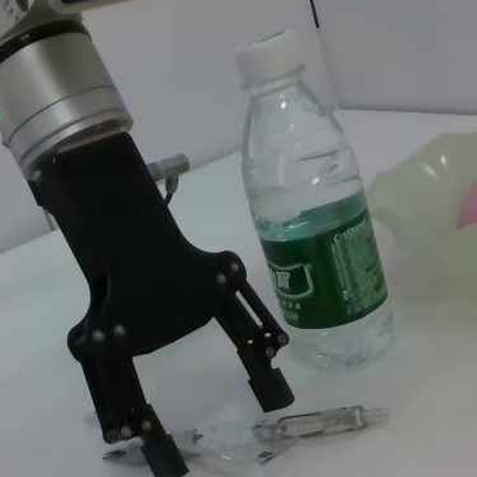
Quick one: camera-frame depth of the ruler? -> 0.387 m
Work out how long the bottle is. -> 0.177 m
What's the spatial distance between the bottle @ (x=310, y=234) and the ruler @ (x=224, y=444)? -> 0.115 m
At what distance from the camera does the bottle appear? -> 0.390 m
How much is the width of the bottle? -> 0.059 m
